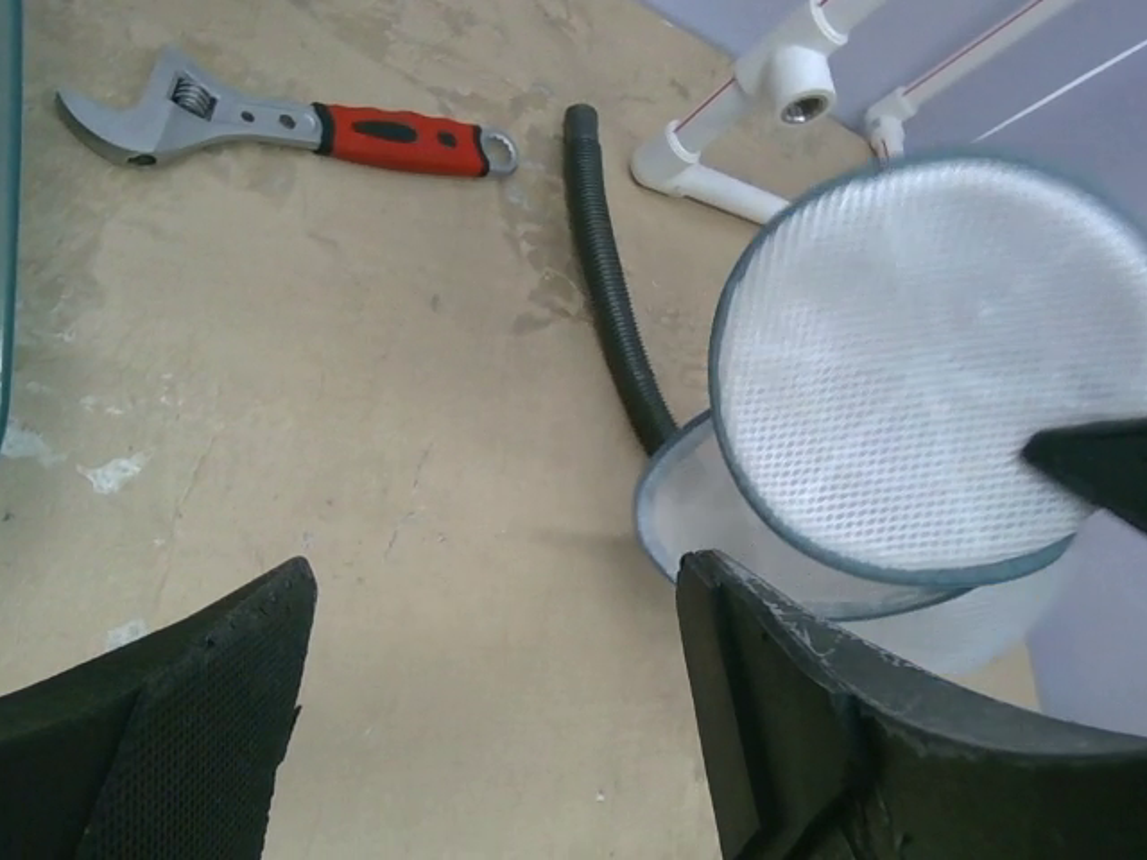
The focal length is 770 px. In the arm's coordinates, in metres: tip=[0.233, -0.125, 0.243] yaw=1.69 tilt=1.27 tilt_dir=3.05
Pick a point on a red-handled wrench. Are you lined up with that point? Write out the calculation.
Red-handled wrench: pixel (192, 115)
Going straight down, the gripper lands at: (220, 659)
Error right in the image ≈ -0.056 m
Error up in the image ≈ 0.252 m
Image right, in the arm's axes = (cos(yaw), sin(yaw)) = (cos(1.69), sin(1.69)) = (-0.119, 0.993)
Image up, in the arm's axes = (-sin(yaw), cos(yaw)) = (-0.993, -0.119)
Move = error right · image right + error up · image up = -0.056 · (-0.119, 0.993) + 0.252 · (-0.993, -0.119) = (-0.244, -0.086) m
New position = tip + move = (0.233, -0.125) + (-0.244, -0.086) = (-0.011, -0.211) m
Length of the move = √((-0.244)² + (-0.086)²) = 0.259 m
Lined up (within 0.02 m)? 0.259 ≥ 0.02, so no
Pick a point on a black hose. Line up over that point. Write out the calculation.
Black hose: pixel (624, 350)
Going straight down, the gripper lands at: (220, 659)
Error right in the image ≈ 0.210 m
Error up in the image ≈ 0.199 m
Image right, in the arm's axes = (cos(yaw), sin(yaw)) = (cos(1.69), sin(1.69)) = (-0.119, 0.993)
Image up, in the arm's axes = (-sin(yaw), cos(yaw)) = (-0.993, -0.119)
Move = error right · image right + error up · image up = 0.210 · (-0.119, 0.993) + 0.199 · (-0.993, -0.119) = (-0.223, 0.185) m
New position = tip + move = (0.233, -0.125) + (-0.223, 0.185) = (0.010, 0.060) m
Length of the move = √((-0.223)² + 0.185²) = 0.290 m
Lined up already (within 0.02 m)? 0.290 ≥ 0.02, so no
